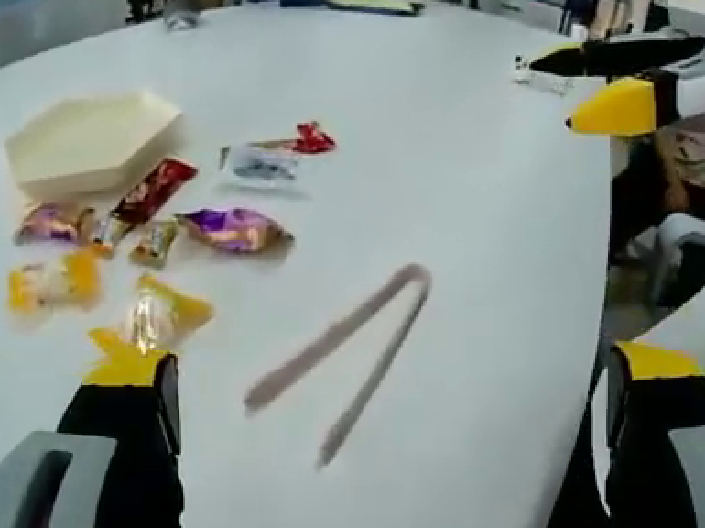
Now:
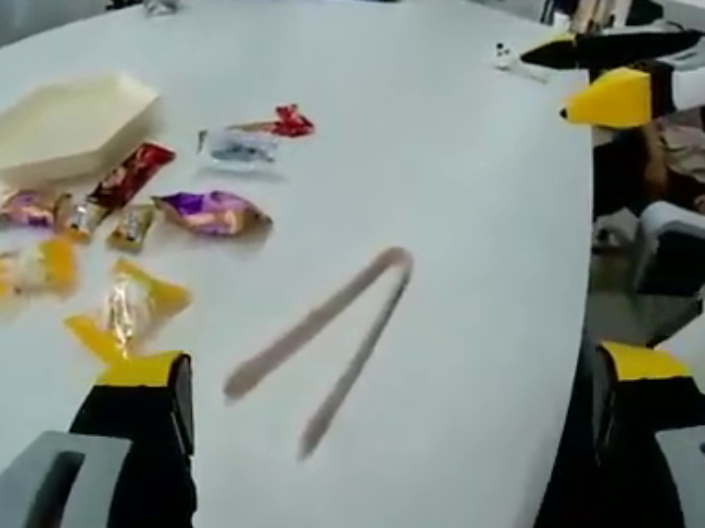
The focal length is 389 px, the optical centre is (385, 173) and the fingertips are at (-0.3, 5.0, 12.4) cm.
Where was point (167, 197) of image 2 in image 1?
[190, 214]
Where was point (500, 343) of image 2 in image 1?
[516, 355]
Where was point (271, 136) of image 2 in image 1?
[292, 153]
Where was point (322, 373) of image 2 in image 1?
[342, 385]
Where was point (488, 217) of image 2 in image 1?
[504, 231]
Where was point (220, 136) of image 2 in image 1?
[242, 153]
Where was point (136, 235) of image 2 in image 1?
[159, 250]
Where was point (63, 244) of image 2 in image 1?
[86, 258]
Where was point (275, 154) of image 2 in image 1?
[296, 172]
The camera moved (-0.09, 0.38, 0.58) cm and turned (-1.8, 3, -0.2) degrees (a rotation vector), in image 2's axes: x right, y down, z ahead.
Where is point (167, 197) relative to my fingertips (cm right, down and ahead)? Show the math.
In image 1: (190, 214)
Lens distortion: too large to triangulate
Depth: about 22.7 cm
Right of the camera: about -14.3 cm
Down from the camera: about 1.6 cm
From the fingertips = (right, down, depth) - fingertips = (-14.3, 1.6, 22.7) - (-0.3, 5.0, 12.4) = (-14.0, -3.4, 10.3) cm
Would the fingertips close on that exact spot? no
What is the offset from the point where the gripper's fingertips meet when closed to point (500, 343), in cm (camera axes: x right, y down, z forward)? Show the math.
In image 1: (516, 355)
Lens distortion: too large to triangulate
Depth: about 21.0 cm
Right of the camera: about 6.9 cm
Down from the camera: about 10.2 cm
From the fingertips = (right, down, depth) - fingertips = (6.9, 10.2, 21.0) - (-0.3, 5.0, 12.4) = (7.2, 5.2, 8.6) cm
Would the fingertips close on that exact spot? no
